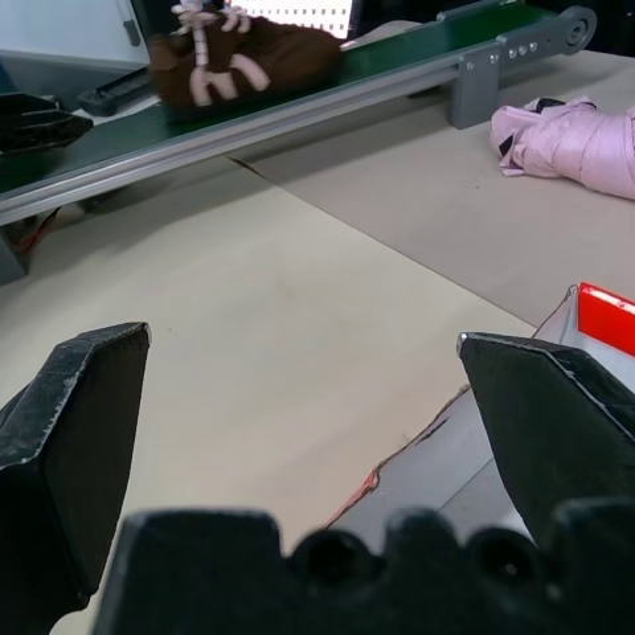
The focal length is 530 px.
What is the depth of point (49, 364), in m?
0.07
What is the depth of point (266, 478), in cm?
26.1
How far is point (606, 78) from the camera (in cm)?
51.6
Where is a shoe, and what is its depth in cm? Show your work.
Pixel: (229, 60)
Endpoints: (151, 62), (340, 62)
Apparent size = 340 − 151 = 189 px
True size ≈ 15.3 cm
Depth = focal length × true size / apparent size = 530 × 15.3 / 189 = 42.9 cm
